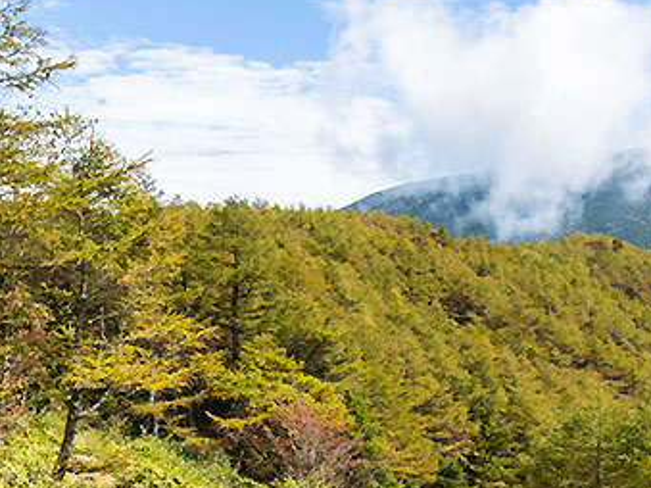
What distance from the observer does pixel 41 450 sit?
1425 cm

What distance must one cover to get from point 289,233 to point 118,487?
2434 inches

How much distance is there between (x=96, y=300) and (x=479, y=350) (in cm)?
5993

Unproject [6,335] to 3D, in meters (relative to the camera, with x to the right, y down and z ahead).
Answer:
(-6.91, 2.00, 13.43)

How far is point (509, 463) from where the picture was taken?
4123 centimetres

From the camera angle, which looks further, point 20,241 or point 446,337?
point 446,337

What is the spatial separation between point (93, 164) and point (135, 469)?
22.7ft

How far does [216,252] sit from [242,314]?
2812mm

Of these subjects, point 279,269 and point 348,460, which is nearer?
point 348,460

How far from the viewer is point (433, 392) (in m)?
43.7

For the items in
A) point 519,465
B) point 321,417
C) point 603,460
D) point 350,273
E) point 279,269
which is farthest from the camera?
point 350,273

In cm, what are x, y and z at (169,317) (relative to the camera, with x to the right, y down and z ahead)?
(-398, 191, 1597)

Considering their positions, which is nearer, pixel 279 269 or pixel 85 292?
pixel 85 292

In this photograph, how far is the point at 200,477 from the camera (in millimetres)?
13993

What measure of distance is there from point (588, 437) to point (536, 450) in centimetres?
828

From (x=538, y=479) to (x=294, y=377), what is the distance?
1376 cm

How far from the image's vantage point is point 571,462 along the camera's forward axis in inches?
993

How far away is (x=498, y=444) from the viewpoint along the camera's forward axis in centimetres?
4419

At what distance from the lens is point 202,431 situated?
26.4 m

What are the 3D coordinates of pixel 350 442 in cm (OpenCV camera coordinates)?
(82, 677, 2131)

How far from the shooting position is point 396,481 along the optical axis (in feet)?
95.6

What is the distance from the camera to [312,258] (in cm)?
6230

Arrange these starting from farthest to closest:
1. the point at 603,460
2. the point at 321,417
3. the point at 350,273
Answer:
the point at 350,273 → the point at 603,460 → the point at 321,417
